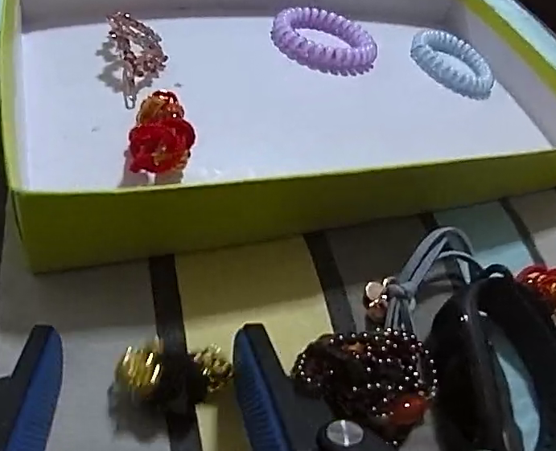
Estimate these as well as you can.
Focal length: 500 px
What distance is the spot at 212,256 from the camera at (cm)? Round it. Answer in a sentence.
Relative to the camera, the spot at 212,256 sits at a depth of 15 centimeters.
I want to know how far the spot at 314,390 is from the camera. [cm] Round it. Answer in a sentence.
Measured from the camera, the spot at 314,390 is 12 centimeters away.
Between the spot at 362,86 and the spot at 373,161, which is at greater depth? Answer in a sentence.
Ranking the spot at 362,86 and the spot at 373,161 by depth, the farther comes out as the spot at 362,86.
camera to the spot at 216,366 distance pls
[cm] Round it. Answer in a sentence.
The camera is separated from the spot at 216,366 by 12 centimeters.
